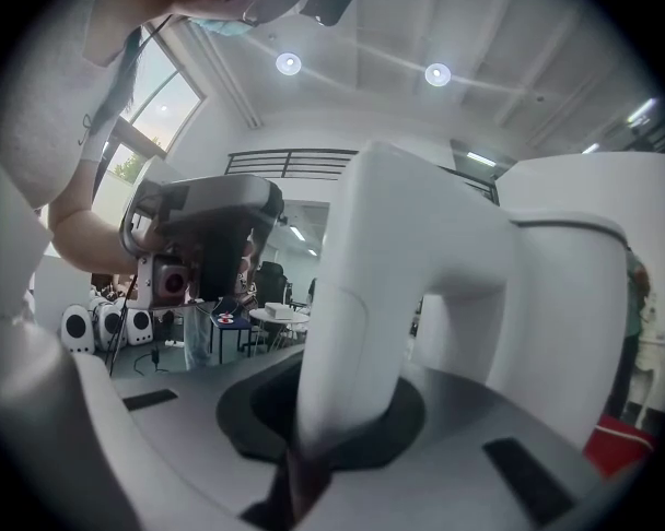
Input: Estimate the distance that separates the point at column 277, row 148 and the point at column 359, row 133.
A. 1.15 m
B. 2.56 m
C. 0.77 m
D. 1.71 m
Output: D
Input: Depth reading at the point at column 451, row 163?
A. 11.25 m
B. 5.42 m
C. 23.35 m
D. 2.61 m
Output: D
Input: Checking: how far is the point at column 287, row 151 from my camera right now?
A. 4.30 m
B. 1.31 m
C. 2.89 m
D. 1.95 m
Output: C
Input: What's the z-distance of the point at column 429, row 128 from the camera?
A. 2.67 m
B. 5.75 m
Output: A
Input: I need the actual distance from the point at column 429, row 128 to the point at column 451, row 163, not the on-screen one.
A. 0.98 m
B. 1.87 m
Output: A
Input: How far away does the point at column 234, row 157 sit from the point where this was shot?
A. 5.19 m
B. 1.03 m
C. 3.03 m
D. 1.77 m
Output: C
